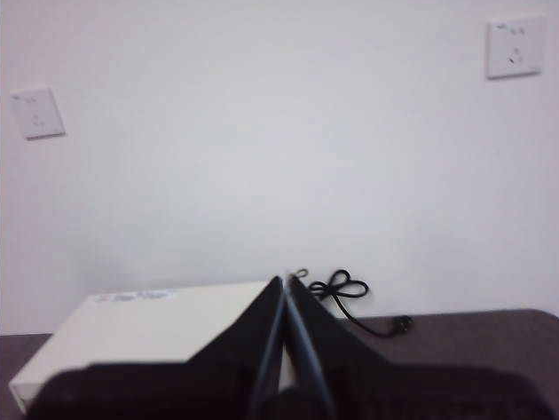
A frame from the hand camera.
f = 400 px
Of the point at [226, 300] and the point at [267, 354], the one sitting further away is the point at [226, 300].
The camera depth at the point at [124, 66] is 74.9 centimetres.
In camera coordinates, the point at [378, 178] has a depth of 77.2 centimetres.
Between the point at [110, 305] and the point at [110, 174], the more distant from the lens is the point at [110, 174].
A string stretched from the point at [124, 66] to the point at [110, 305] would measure 43.3 centimetres.
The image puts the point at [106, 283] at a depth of 91.9 centimetres.
